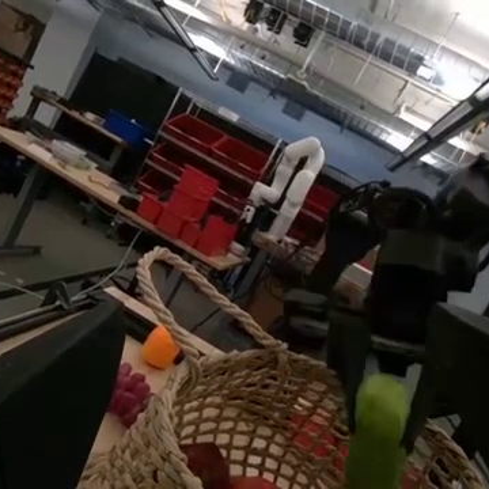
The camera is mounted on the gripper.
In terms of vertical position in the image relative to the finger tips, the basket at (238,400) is further down.
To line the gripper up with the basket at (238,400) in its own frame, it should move 1.7 cm to the left and 23.7 cm down.
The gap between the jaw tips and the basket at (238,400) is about 35.7 cm.
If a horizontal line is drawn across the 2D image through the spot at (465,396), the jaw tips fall above it.
